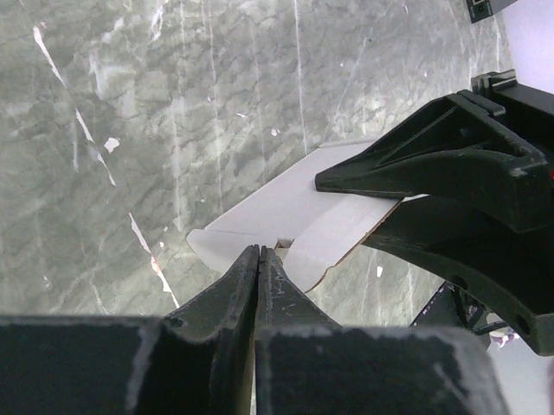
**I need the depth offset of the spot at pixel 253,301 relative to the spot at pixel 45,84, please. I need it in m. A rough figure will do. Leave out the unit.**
-0.08

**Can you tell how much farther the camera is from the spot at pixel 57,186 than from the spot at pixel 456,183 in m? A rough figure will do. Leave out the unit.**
0.05

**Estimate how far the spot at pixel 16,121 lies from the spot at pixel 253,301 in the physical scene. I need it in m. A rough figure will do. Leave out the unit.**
0.15

